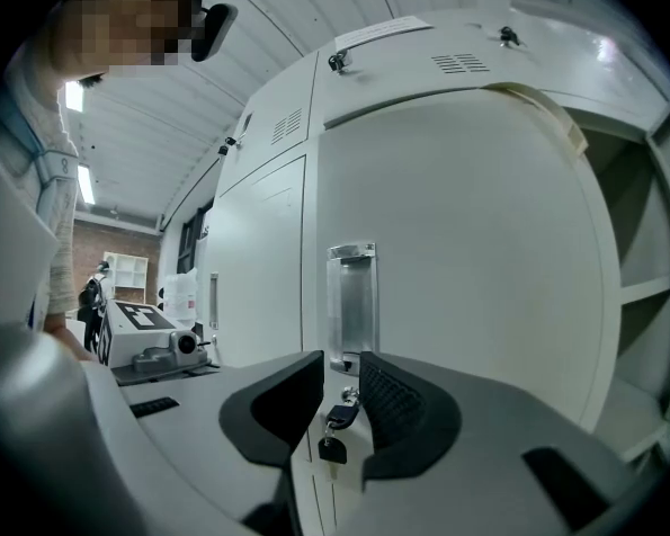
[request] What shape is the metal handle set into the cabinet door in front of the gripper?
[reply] It is a tall, upright rectangle.
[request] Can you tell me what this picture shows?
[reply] A gripper with black jaws is in front of white metal cabinets with keys hanging from their locks, while a person stands close by on the left and another is visible in the background.
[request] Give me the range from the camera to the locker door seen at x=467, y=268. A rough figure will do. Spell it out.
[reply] one hundred two millimetres
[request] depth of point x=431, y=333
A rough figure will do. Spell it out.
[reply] one hundred eight millimetres
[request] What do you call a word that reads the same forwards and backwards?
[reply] A palindrome
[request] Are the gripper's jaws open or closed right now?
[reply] The gripper is open, with a gap between its two black jaws.
